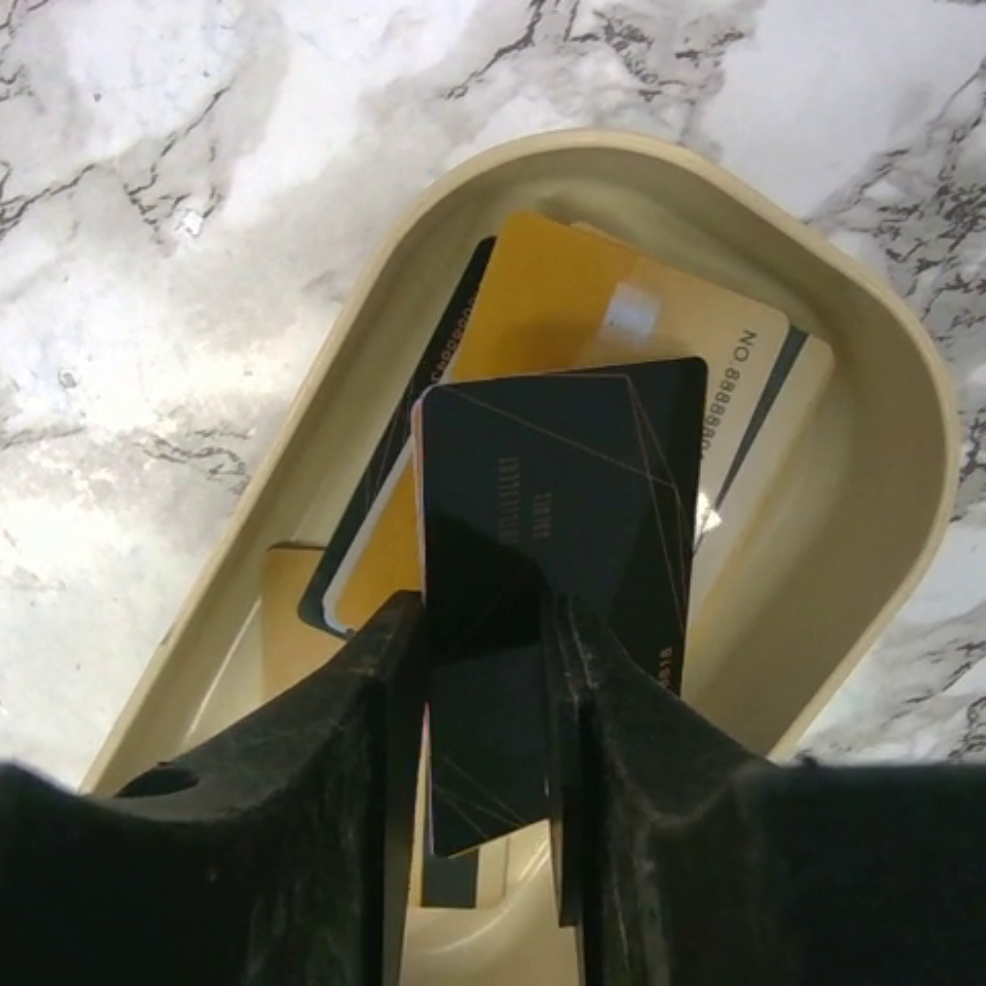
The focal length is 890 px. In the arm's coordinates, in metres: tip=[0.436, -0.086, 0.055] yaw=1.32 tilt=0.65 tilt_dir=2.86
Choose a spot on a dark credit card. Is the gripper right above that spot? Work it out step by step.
Dark credit card: at (561, 450)
Spot straight below the gripper: (487, 608)
Offset right in the image: about 0.012 m
Offset up in the image: about 0.026 m
Image right, in the arm's axes = (cos(yaw), sin(yaw)) = (cos(1.32), sin(1.32)) = (0.248, 0.969)
Image up, in the arm's axes = (-sin(yaw), cos(yaw)) = (-0.969, 0.248)
Move = offset right * image right + offset up * image up = 0.012 * (0.248, 0.969) + 0.026 * (-0.969, 0.248) = (-0.022, 0.018) m
Target = tip + move = (0.436, -0.086) + (-0.022, 0.018) = (0.414, -0.068) m
Distance to move = sqrt((-0.022)^2 + 0.018^2) = 0.028 m
Lined up (within 0.02 m)? 0.028 >= 0.02, so no
